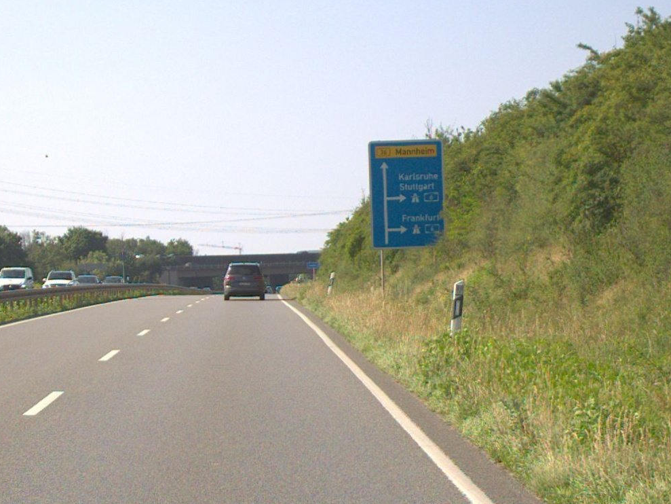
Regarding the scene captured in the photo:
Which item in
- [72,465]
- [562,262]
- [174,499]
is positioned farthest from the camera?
[562,262]

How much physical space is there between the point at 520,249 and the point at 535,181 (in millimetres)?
2719

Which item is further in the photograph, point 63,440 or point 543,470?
point 63,440

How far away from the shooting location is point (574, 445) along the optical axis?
655 inches

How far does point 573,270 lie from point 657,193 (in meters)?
2.33

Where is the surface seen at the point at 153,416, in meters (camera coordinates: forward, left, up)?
(21.77, 1.71, -1.54)

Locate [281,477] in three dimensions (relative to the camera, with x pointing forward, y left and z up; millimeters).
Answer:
(16014, 376, -1546)

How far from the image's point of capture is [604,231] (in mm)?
44506

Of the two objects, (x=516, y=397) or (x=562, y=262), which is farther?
(x=562, y=262)

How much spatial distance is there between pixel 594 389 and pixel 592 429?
315 cm

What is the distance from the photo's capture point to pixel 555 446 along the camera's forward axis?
56.0ft

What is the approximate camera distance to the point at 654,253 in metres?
38.1

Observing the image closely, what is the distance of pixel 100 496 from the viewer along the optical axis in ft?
48.0

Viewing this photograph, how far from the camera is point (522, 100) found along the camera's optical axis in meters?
64.7

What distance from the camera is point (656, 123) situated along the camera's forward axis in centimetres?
3994

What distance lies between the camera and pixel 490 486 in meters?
15.7

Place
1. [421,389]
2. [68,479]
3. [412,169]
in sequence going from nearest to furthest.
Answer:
[68,479] < [421,389] < [412,169]

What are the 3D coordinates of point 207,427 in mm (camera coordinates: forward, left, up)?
(20292, 1115, -1524)

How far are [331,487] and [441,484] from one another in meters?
0.83

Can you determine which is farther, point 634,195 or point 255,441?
point 634,195

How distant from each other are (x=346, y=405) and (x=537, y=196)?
118ft

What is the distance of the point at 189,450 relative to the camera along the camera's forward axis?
18.3 metres

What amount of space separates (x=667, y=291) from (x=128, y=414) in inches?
549
